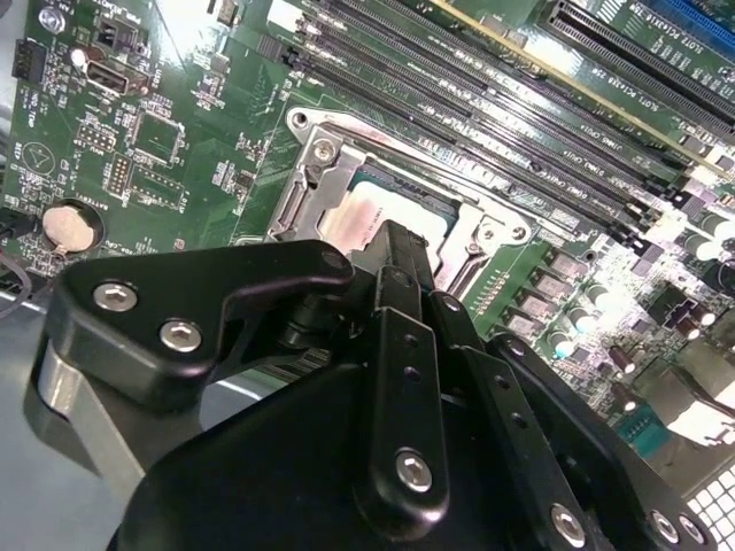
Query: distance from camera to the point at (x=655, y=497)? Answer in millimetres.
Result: 84 mm
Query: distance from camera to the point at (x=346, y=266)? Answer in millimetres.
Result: 113 mm
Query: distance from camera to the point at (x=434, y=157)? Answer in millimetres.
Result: 169 mm
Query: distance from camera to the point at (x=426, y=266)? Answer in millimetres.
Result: 144 mm
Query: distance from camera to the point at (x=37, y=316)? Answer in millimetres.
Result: 194 mm
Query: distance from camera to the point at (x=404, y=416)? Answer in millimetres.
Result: 72 mm
